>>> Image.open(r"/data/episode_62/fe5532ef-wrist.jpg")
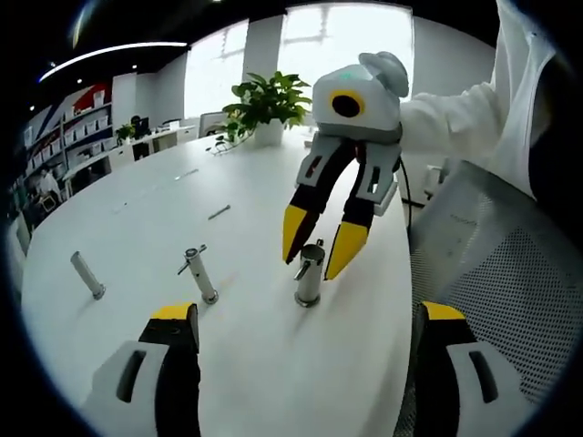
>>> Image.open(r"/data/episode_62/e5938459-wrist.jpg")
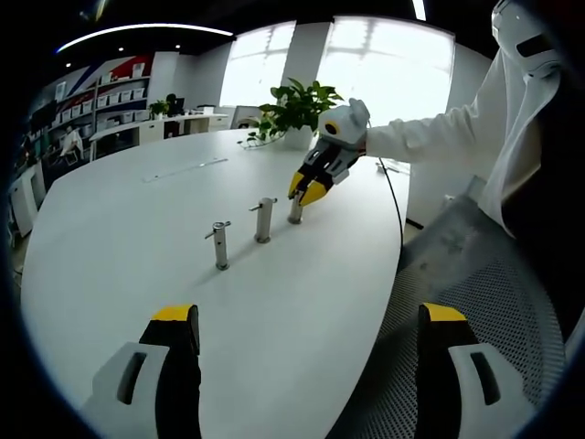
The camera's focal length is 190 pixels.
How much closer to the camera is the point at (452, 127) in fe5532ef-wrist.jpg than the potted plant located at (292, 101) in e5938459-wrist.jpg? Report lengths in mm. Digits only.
588

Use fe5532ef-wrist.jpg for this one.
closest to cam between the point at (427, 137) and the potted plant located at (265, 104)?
point at (427, 137)

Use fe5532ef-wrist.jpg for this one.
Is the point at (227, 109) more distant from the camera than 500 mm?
Yes.

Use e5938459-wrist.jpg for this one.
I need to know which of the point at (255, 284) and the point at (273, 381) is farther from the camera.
point at (255, 284)

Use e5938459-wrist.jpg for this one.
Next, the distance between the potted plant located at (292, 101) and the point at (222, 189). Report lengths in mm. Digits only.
612

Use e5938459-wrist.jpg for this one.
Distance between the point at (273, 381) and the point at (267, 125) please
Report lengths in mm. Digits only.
867

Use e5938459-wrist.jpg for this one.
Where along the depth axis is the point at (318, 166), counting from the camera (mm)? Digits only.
330

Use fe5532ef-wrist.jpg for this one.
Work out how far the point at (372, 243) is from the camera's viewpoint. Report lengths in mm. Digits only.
273

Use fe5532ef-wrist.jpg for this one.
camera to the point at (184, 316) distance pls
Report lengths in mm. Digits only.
76

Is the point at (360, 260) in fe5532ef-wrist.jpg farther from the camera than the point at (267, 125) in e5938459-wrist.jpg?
No.

